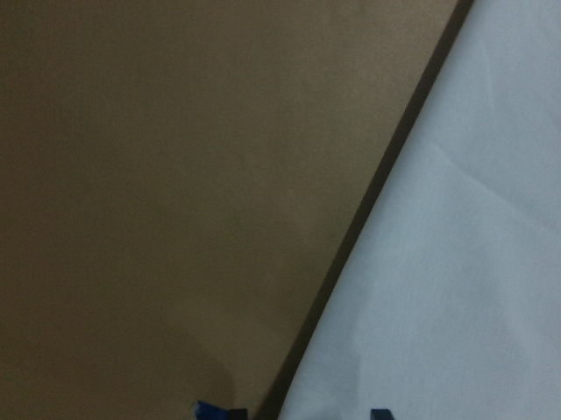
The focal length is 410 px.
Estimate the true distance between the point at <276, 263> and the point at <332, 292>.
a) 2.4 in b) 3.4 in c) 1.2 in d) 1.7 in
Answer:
c
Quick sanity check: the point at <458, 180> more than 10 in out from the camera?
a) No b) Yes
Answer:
a
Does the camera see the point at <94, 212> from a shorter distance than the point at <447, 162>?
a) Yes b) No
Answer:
a
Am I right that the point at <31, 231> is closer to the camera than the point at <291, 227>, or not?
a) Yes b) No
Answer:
a
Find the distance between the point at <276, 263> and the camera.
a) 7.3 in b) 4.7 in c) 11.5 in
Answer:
a
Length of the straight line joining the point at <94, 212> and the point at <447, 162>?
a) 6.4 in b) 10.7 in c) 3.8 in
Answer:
a
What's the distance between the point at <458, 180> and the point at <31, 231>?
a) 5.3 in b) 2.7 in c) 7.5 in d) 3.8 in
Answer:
c
